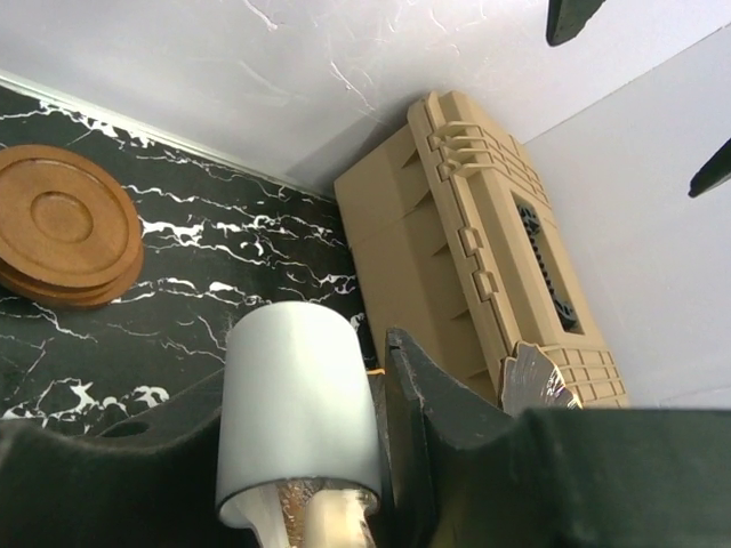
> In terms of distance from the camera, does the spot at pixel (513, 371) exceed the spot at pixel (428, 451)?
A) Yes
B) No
A) Yes
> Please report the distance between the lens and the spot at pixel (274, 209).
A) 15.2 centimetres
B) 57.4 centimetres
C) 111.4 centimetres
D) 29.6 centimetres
B) 57.4 centimetres
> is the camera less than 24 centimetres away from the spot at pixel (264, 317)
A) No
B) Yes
B) Yes
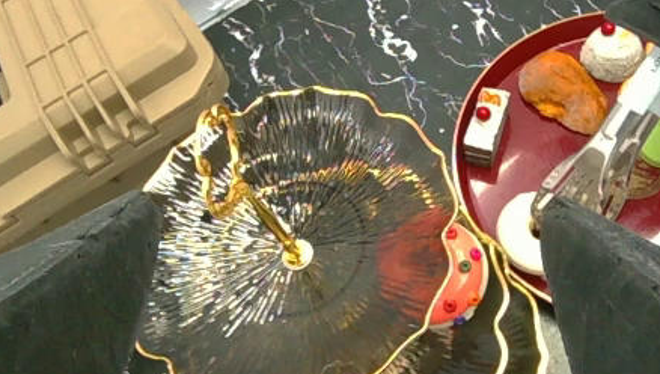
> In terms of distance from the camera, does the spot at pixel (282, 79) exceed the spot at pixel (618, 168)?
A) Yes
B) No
A) Yes
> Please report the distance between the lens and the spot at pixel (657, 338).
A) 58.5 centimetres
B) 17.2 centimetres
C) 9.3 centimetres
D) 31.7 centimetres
C) 9.3 centimetres
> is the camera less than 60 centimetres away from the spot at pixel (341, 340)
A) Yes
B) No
A) Yes
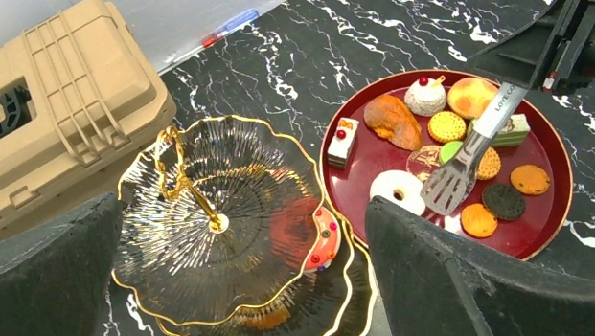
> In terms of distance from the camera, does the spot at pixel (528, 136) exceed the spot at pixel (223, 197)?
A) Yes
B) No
A) Yes
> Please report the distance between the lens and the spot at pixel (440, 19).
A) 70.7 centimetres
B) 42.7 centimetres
A) 70.7 centimetres
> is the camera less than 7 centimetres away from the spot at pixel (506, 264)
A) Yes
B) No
B) No
